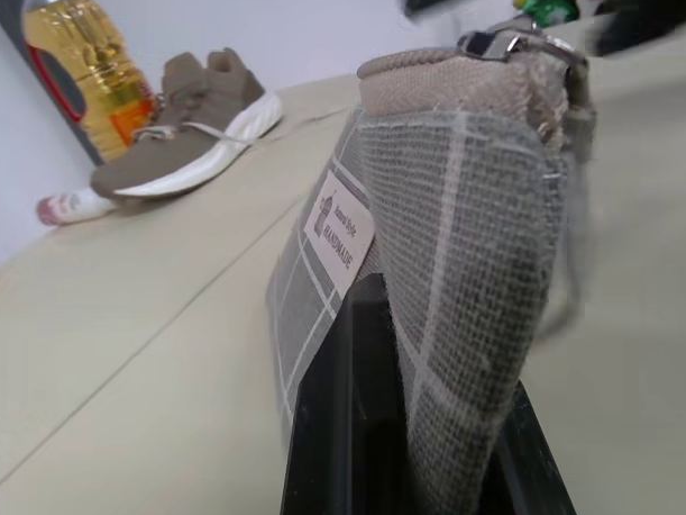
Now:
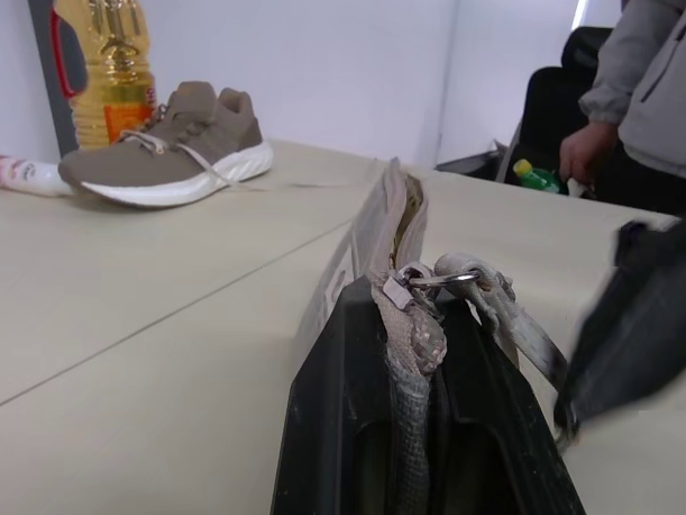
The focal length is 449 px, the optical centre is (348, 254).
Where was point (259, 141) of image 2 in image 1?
[262, 91]
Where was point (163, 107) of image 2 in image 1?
[160, 95]
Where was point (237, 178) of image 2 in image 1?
[254, 135]
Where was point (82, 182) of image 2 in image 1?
[115, 191]
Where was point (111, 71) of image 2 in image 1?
[100, 79]
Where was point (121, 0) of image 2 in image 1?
[80, 7]
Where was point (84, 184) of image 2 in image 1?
[118, 192]
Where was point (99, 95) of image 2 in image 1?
[100, 107]
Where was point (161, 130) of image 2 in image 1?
[165, 118]
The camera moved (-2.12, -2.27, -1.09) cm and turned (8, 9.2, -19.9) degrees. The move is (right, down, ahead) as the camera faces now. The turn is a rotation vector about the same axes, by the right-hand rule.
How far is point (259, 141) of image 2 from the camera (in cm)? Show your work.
In image 1: (262, 91)
Lens distortion: small
Without the rotation = (262, 91) rotated by (-8, -9.2, 19.9) degrees = (242, 122)
Shift in y = 122 - 141 = -19 px
Pixels from centre = 122 - 254 = -132 px
Depth = (focal length * move down - pixels from centre * move ahead) / shift = (449 * (-2.27) - (-132) * (-1.09)) / (-19) = (-1019.23 - 143.88) / (-19) = -1163.11 / (-19) = 61.2 cm
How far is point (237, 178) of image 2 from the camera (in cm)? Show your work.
In image 1: (254, 135)
Lens distortion: small
Without the rotation = (254, 135) rotated by (-8, -9.2, 19.9) degrees = (218, 158)
Shift in y = 158 - 178 = -20 px
Pixels from centre = 158 - 254 = -96 px
Depth = (focal length * move down - pixels from centre * move ahead) / shift = (449 * (-2.27) - (-96) * (-1.09)) / (-20) = (-1019.23 - 104.64) / (-20) = -1123.87 / (-20) = 56.2 cm
